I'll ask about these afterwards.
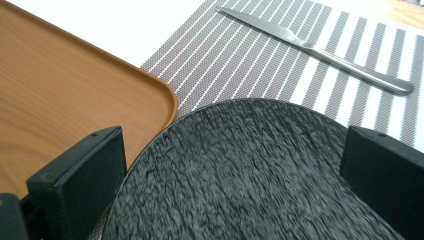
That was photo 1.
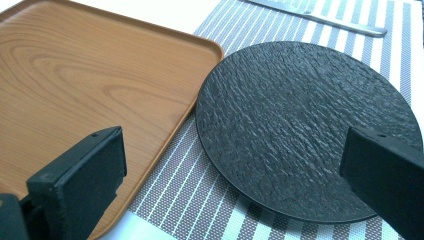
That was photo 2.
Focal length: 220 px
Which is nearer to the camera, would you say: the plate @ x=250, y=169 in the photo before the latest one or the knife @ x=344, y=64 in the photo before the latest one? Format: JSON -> {"answer": "plate"}
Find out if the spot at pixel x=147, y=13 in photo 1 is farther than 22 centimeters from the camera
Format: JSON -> {"answer": true}
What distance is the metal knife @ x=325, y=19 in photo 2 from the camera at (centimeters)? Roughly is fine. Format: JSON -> {"answer_cm": 33}
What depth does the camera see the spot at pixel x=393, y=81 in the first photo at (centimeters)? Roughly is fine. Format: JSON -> {"answer_cm": 22}
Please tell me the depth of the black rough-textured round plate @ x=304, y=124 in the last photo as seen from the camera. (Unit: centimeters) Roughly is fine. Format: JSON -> {"answer_cm": 22}
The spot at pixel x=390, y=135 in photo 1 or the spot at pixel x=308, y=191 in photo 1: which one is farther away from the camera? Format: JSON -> {"answer": "spot at pixel x=390, y=135 in photo 1"}
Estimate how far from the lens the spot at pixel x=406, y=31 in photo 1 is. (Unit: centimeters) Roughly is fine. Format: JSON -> {"answer_cm": 27}
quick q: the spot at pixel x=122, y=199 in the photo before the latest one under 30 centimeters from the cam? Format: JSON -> {"answer": true}
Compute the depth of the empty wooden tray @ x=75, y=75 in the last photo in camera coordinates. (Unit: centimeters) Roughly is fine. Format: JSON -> {"answer_cm": 28}
